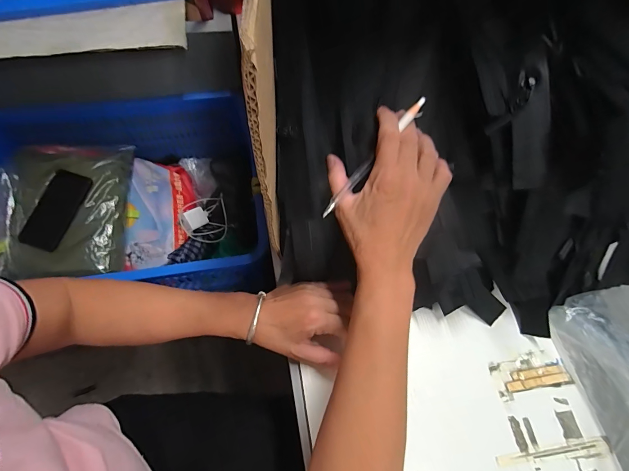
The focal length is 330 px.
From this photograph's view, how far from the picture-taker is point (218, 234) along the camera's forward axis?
0.766 metres

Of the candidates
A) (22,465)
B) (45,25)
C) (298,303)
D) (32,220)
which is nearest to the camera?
(22,465)

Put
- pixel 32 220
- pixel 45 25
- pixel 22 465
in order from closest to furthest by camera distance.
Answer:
pixel 22 465 < pixel 45 25 < pixel 32 220

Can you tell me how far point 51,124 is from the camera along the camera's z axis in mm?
708

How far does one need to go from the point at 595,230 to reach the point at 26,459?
532mm

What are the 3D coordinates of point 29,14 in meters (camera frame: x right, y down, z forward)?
(-0.497, -0.386, 0.569)

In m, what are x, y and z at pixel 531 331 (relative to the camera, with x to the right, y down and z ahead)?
(0.258, 0.115, 0.389)

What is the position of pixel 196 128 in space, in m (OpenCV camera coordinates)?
(-0.286, -0.260, 0.794)

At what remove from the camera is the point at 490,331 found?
0.394 m

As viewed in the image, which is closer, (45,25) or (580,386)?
(580,386)

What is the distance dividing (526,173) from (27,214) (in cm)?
88.3

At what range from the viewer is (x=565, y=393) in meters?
0.369

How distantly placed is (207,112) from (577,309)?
30.01 inches

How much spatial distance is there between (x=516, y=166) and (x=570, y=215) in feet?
0.245

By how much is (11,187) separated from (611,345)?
3.438ft

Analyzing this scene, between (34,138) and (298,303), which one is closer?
(298,303)

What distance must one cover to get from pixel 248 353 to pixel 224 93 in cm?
57.1

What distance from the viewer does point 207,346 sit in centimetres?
71.2

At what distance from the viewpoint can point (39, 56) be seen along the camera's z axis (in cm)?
54.6

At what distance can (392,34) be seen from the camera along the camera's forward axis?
0.344 m

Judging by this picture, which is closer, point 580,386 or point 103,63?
point 580,386

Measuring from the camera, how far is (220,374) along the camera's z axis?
2.209ft

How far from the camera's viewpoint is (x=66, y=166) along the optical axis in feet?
2.352
